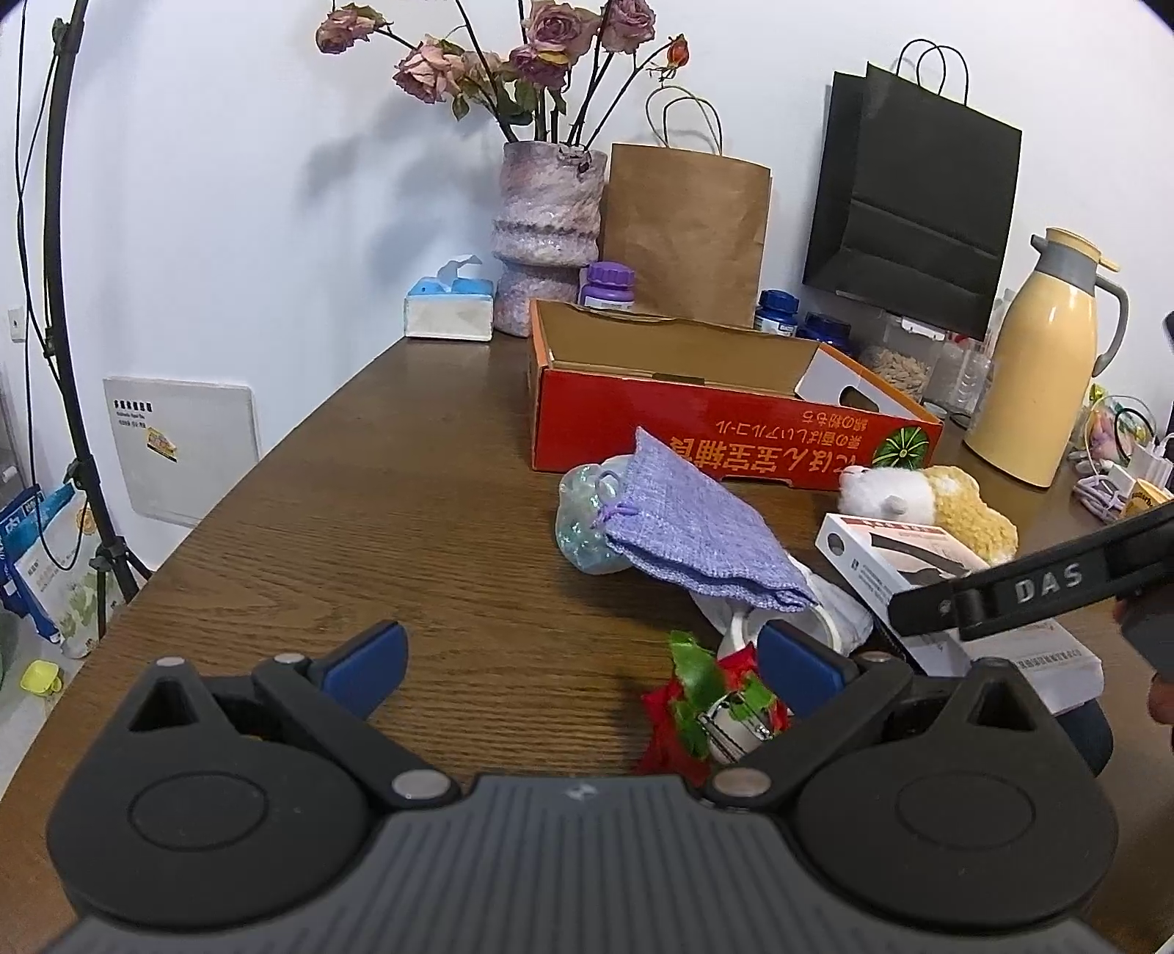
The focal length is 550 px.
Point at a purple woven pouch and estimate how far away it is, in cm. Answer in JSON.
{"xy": [674, 521], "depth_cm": 22.9}
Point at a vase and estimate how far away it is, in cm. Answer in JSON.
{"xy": [552, 187], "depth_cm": 54.9}
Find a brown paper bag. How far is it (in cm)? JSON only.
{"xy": [682, 216], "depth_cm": 60.9}
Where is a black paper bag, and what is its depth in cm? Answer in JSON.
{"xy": [919, 173], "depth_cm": 51.6}
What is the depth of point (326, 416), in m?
0.399
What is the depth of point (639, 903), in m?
0.040
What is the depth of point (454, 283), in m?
0.621
